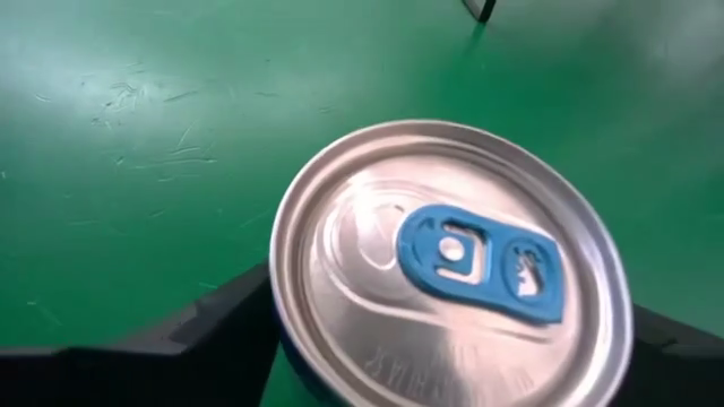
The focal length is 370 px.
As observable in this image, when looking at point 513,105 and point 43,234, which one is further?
point 513,105

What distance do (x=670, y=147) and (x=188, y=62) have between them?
1.209 ft

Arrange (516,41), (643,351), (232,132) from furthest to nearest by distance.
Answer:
(516,41) → (232,132) → (643,351)

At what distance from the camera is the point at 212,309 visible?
7.0 cm

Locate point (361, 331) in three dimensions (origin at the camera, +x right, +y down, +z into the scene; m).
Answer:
(-0.001, 0.025, 0.074)

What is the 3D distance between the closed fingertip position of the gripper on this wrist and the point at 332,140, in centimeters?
14.7

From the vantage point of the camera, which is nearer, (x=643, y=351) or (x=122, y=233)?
(x=643, y=351)

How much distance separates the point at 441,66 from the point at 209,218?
0.706 feet

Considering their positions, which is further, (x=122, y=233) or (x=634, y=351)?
(x=122, y=233)

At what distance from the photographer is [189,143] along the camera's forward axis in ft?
0.745

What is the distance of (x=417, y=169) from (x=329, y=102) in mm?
179

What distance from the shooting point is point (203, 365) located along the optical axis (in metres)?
0.059

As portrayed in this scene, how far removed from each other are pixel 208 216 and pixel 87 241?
0.060 metres

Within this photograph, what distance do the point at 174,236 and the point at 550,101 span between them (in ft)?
0.945

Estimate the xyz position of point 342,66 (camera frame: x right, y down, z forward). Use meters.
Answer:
(-0.018, -0.108, 0.280)

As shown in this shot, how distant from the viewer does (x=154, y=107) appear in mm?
240

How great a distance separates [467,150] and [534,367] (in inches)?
2.10

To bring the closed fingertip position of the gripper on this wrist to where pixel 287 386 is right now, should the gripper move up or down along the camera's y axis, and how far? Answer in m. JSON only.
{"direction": "down", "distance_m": 0.062}

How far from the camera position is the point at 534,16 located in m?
0.359

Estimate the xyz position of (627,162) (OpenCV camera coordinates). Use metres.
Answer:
(0.193, -0.033, 0.267)

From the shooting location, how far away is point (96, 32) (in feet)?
0.880

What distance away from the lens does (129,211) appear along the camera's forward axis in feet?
0.648

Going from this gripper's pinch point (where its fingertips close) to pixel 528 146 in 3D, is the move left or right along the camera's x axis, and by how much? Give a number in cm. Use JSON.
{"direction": "right", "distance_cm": 10.8}

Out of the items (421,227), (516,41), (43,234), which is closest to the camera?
(421,227)

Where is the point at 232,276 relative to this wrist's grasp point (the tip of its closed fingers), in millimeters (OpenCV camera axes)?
(-78, 16, 77)

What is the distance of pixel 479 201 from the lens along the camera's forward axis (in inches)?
3.53

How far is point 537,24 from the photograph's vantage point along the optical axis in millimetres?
352
